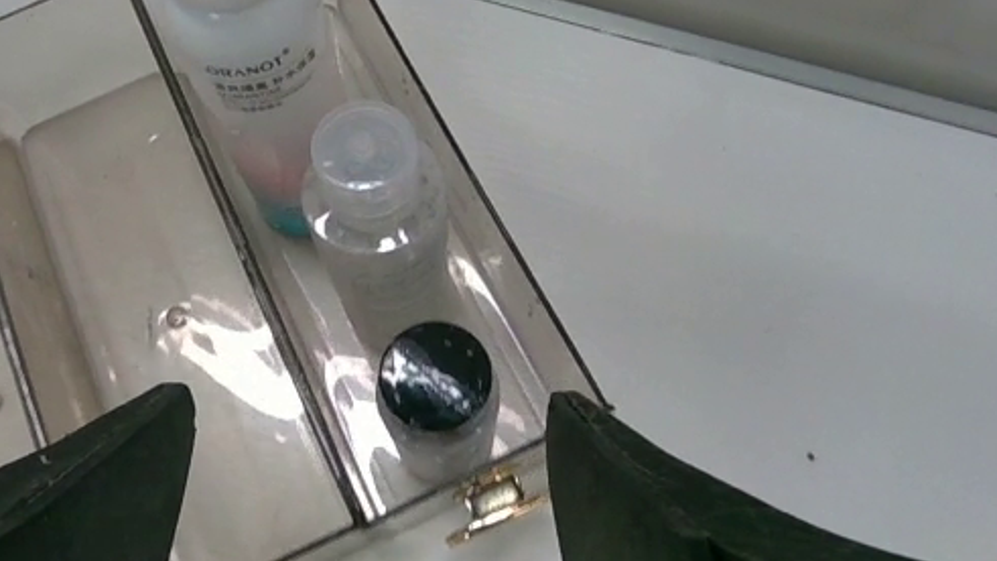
If a robot mixed up left and right and fetched what it thought was the right one of the black cap at (435, 370) and the white bottle at (246, 31) in this image, which would it bring, the white bottle at (246, 31) or the black cap at (435, 370)?
the white bottle

Zoomed in at the bottom of this image and scrolling up, which of the black cap at (435, 370) or the white bottle at (246, 31) comes into view first?
the black cap

To help someone find the black cap at (435, 370), should I tell them to look right of the white bottle at (246, 31) in the image?
yes

